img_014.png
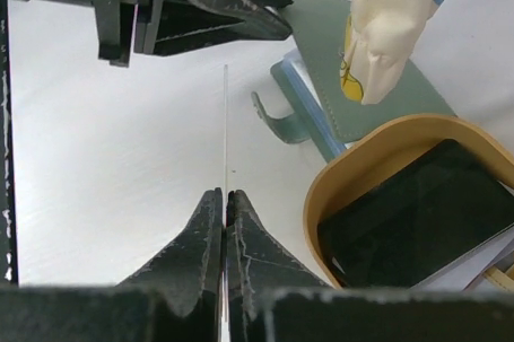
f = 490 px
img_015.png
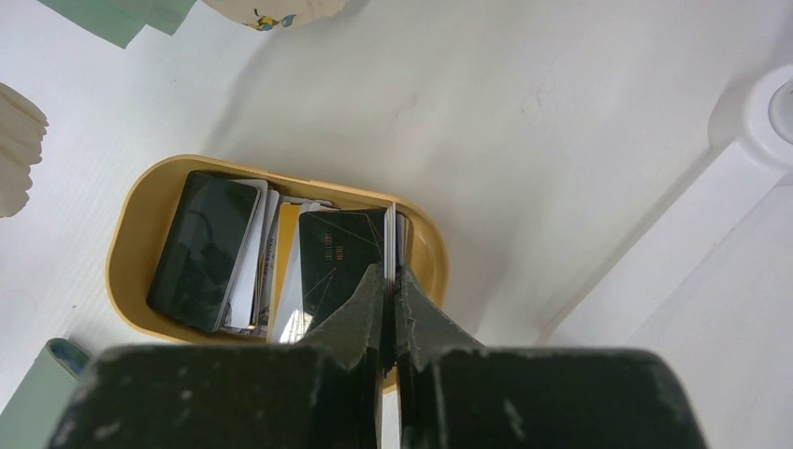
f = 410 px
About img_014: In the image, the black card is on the right.
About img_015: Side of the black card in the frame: left.
